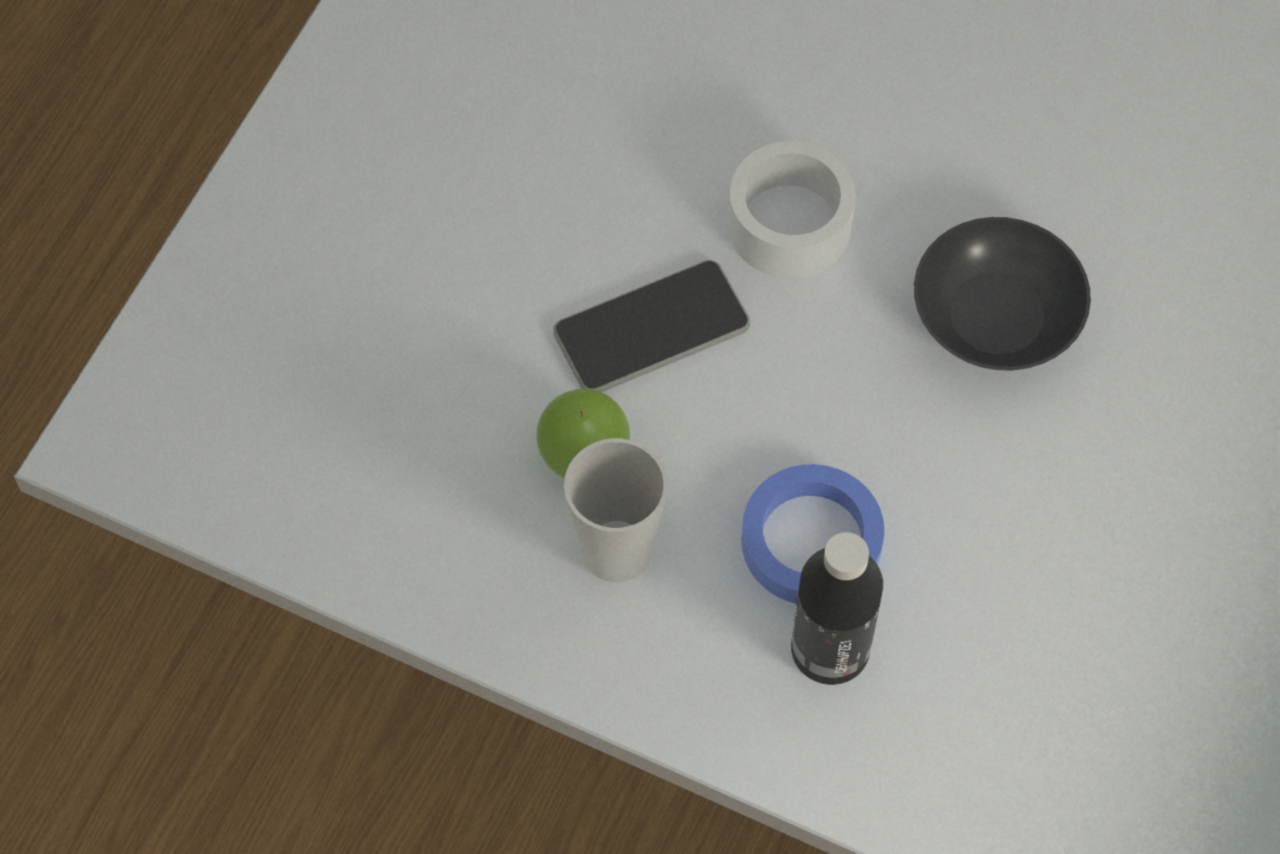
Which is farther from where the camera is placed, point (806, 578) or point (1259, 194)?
point (1259, 194)

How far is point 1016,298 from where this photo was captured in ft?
6.908

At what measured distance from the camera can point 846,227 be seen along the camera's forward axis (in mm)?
2093

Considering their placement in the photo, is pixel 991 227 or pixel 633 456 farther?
pixel 991 227

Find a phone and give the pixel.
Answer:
[651,326]

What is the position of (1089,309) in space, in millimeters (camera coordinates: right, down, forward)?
(348, -91, 2064)

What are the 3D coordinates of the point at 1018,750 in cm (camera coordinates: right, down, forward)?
(27.5, 23.5, 193.8)

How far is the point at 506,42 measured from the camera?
2221mm

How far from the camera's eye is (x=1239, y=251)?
213.0cm

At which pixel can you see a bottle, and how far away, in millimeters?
(836,611), 1849 millimeters

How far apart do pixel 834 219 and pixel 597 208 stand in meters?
0.197

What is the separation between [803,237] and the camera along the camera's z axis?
6.822ft

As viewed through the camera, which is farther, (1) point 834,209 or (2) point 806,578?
(1) point 834,209

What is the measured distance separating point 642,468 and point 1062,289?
0.390 meters

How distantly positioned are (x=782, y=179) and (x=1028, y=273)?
0.694ft

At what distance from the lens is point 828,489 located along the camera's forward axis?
2.016m

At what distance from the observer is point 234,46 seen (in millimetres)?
3035

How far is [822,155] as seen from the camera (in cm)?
211.4

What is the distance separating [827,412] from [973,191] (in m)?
0.237
